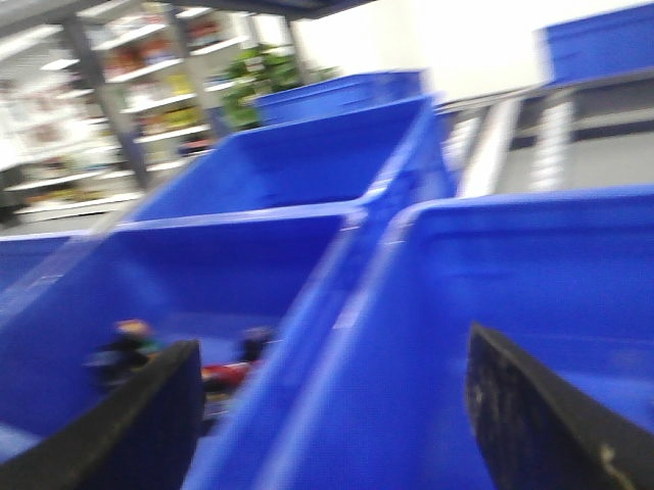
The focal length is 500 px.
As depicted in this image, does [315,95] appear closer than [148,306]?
No

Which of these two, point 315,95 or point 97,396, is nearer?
point 97,396

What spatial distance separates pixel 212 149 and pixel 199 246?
0.320 meters

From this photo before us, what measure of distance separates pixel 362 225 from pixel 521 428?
1.351 feet

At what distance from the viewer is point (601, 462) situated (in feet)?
0.213

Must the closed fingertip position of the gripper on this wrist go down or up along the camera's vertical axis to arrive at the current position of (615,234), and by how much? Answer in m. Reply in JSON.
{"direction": "up", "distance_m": 0.031}

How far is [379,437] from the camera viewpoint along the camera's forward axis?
37.3 cm

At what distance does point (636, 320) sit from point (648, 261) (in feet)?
0.215

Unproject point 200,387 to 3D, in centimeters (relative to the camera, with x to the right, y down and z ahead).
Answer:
(-2.8, 3.5, 11.4)

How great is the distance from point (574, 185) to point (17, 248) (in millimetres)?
952

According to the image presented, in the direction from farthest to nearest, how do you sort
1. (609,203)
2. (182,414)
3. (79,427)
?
(609,203) > (182,414) > (79,427)

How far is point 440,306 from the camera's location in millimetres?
502

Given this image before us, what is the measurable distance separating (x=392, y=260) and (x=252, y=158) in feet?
1.992

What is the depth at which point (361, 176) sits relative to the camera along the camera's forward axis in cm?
88.6

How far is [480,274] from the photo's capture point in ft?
1.599

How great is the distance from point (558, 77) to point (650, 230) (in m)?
1.102

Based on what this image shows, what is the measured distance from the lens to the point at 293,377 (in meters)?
0.379

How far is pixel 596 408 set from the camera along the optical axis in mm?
80

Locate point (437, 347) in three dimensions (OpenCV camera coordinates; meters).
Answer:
(0.109, 0.110, 0.483)

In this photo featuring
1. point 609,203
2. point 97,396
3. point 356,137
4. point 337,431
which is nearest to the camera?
point 337,431

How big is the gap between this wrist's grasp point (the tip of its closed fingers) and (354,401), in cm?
24.7

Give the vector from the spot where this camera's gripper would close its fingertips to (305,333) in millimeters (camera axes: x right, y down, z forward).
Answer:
(-18, 47, 278)

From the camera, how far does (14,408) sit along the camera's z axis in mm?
607

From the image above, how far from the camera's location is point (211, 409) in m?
0.566

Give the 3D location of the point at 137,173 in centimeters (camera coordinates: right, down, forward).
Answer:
(-50.7, -16.4, 137.5)

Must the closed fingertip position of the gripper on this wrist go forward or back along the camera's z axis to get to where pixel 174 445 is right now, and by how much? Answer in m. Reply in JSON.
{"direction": "back", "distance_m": 0.019}
